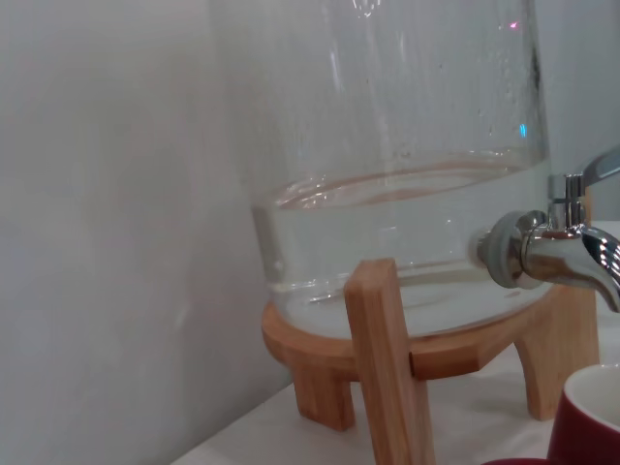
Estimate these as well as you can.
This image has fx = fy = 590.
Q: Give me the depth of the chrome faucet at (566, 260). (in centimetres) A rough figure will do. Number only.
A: 23
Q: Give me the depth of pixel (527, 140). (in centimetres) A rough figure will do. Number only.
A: 25
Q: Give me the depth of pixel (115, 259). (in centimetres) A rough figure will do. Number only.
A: 36
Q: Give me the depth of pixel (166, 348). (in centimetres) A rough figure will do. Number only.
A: 39
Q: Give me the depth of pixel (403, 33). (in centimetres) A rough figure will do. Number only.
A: 24
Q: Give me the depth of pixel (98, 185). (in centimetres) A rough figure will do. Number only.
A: 35
